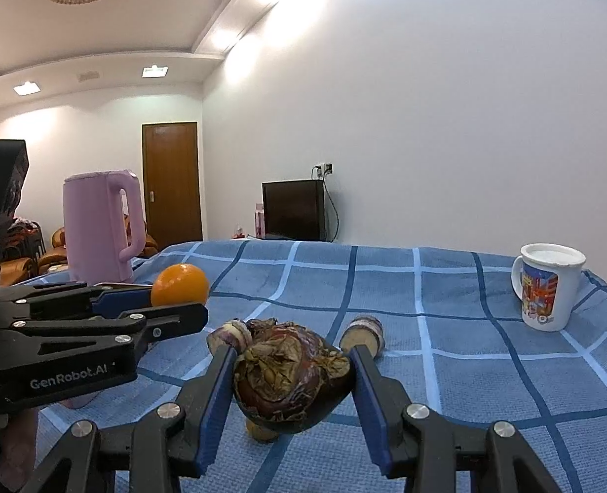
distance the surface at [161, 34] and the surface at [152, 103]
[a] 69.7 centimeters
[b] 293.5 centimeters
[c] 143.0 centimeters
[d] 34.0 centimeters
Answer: [c] 143.0 centimeters
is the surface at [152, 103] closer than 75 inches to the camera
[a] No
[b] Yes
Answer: [a] No
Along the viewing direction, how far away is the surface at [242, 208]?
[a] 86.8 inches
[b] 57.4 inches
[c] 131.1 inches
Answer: [c] 131.1 inches
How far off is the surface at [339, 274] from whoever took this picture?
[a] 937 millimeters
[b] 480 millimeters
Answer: [b] 480 millimeters
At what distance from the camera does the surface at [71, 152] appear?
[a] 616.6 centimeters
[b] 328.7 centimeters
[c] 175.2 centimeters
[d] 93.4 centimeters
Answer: [b] 328.7 centimeters
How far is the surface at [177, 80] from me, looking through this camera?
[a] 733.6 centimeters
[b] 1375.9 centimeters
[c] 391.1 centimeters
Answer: [c] 391.1 centimeters
